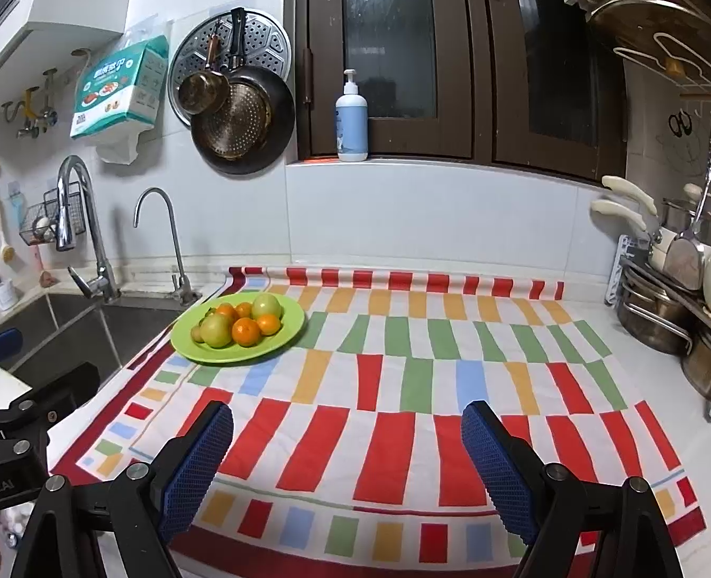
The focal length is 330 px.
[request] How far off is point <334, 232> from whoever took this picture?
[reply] 25.3 inches
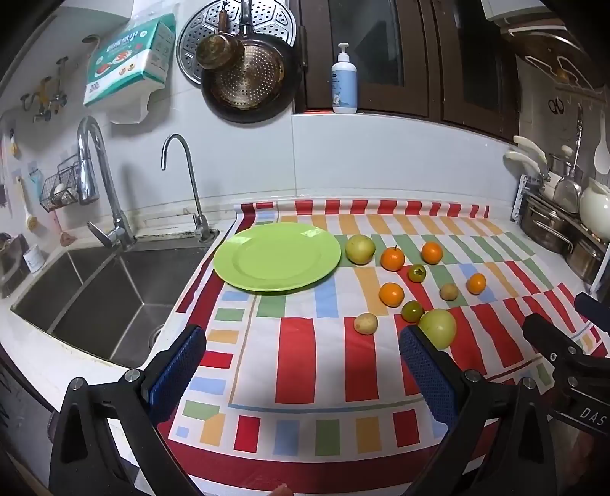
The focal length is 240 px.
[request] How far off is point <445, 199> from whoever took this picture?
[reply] 21.6 inches
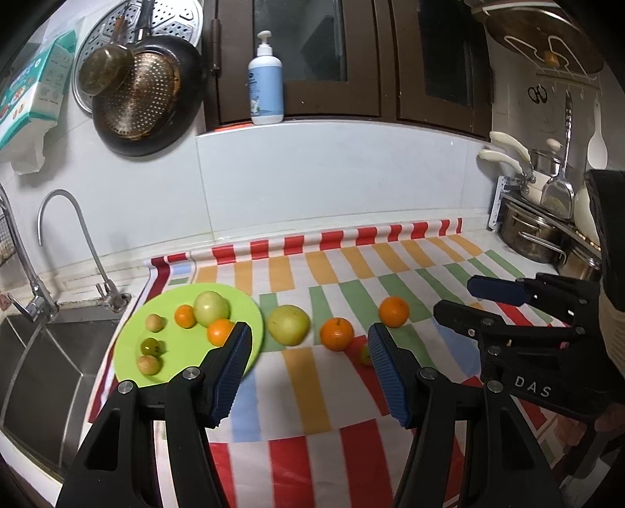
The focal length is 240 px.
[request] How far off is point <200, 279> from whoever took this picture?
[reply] 16.1 inches
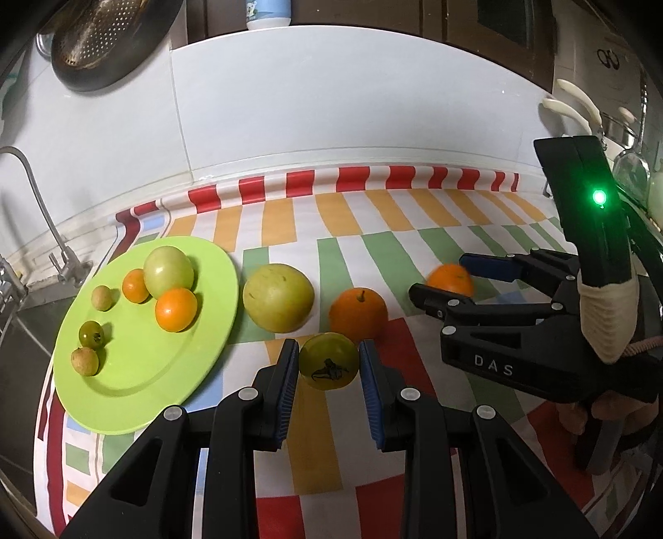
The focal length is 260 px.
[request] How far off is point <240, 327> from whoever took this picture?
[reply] 7.4 inches
